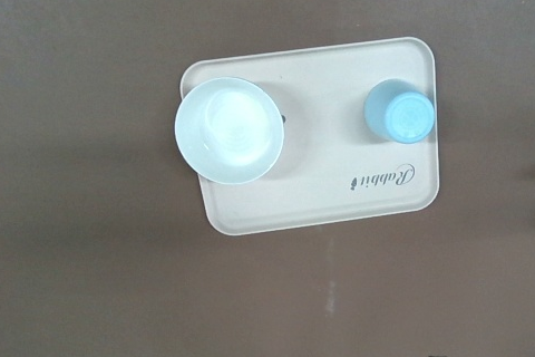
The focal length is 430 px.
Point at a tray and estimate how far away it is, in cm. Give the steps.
Position in the image: (337, 173)
Edges: (304, 49), (324, 222)
Span in the image = √((324 − 304)² + (222 − 49)²) = 174 px
Physical span ≈ 22.0 cm
Distance = focal length × physical span ÷ span in the image = 430 × 22.0 ÷ 174 = 54.4 cm
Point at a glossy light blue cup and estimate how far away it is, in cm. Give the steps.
Position in the image: (398, 112)
Edges: (386, 139), (413, 86)
Span in the image = √((413 − 386)² + (139 − 86)²) = 59 px
Physical span ≈ 6.4 cm
Distance = focal length × physical span ÷ span in the image = 430 × 6.4 ÷ 59 = 46.6 cm
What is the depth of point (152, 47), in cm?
50.0
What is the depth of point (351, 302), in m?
0.626
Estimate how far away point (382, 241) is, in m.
0.601
